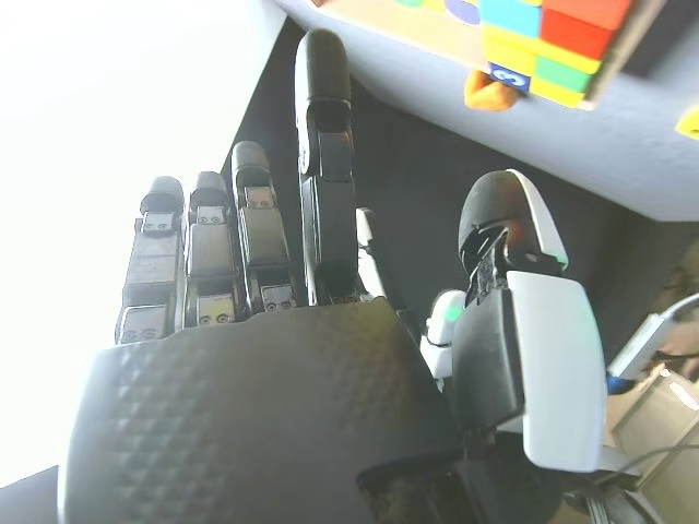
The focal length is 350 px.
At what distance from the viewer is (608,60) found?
16.3 centimetres

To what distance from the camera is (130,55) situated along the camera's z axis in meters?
0.349

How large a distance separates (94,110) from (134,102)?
0.139ft

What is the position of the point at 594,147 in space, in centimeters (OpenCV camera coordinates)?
(27.7, -15.2, 38.4)

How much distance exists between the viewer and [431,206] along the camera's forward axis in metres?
0.689

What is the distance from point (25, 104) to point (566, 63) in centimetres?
45.2

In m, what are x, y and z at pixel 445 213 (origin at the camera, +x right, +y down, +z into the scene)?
(0.182, -0.133, 0.686)

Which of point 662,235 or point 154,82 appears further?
point 662,235

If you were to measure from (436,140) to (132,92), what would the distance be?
0.499 meters

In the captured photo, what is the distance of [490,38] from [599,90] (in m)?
0.073

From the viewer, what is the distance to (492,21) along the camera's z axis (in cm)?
16.7

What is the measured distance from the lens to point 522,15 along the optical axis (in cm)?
15.2

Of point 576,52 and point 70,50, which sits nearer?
point 576,52

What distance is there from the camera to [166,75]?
1.257 feet

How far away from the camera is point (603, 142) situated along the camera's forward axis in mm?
354

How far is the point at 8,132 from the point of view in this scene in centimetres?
31.4

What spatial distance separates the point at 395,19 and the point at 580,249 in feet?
1.812

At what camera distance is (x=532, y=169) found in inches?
24.31

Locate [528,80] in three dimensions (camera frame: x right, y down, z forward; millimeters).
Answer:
(110, -126, 212)

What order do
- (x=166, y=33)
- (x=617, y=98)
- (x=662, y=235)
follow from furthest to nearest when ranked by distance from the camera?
(x=662, y=235)
(x=166, y=33)
(x=617, y=98)

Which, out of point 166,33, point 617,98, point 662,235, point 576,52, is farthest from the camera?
point 662,235

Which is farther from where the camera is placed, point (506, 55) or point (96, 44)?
point (96, 44)

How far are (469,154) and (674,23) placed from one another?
1.642 feet
